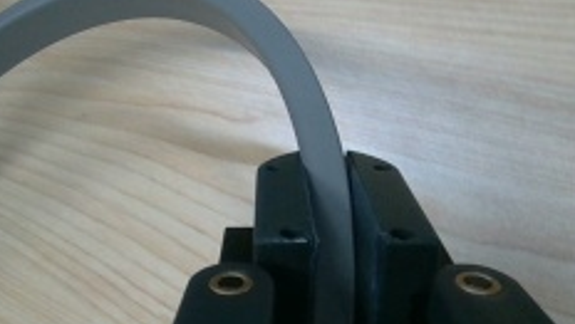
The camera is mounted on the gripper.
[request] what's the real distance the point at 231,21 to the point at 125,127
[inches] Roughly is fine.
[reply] 4 inches
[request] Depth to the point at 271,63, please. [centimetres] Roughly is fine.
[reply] 12 centimetres
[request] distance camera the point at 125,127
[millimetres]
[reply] 216 millimetres
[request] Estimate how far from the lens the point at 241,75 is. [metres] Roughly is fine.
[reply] 0.20 metres
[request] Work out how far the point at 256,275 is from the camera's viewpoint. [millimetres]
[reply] 72 millimetres
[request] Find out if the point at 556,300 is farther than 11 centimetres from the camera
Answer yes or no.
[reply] Yes
